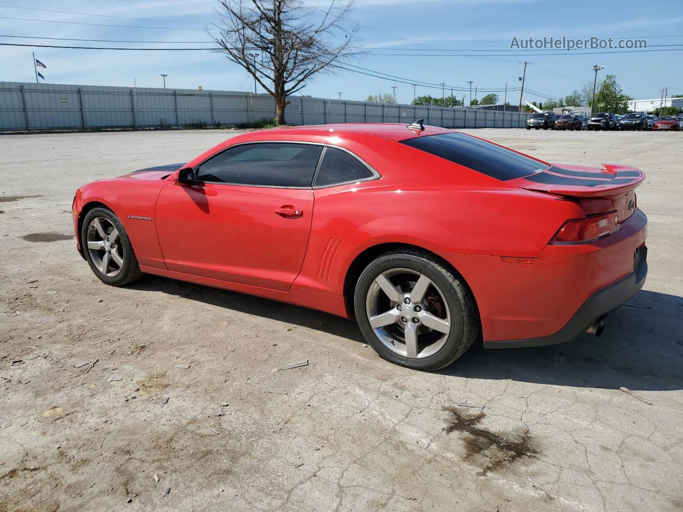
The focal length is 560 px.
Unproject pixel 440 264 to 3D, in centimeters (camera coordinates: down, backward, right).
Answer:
(5, -325, 58)

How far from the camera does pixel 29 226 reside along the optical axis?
298 inches

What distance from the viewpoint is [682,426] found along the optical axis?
9.21ft

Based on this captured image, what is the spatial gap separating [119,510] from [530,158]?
354 cm

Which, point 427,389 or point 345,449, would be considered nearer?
point 345,449

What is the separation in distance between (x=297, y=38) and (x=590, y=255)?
43094 mm

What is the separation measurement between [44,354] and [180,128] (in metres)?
40.3

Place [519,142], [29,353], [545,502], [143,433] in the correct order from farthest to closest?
[519,142], [29,353], [143,433], [545,502]

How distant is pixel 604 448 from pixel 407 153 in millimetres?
1980

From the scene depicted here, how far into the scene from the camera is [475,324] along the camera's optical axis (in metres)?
3.26

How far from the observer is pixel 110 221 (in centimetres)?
493

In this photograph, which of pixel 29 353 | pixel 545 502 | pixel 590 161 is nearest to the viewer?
pixel 545 502

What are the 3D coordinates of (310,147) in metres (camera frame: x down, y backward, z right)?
(-0.77, -3.94, -0.22)

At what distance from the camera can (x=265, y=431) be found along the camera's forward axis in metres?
2.85

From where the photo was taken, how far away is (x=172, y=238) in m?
4.53

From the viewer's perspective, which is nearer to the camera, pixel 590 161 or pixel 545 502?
pixel 545 502

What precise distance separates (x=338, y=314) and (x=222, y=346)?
847mm

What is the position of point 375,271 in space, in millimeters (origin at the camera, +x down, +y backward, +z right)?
(98, -3461, 211)

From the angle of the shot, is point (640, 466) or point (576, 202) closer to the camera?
point (640, 466)

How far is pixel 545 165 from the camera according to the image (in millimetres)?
4117

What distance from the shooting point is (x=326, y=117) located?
51.3m

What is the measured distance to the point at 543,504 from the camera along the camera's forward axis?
2281 millimetres

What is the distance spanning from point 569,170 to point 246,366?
8.63 feet
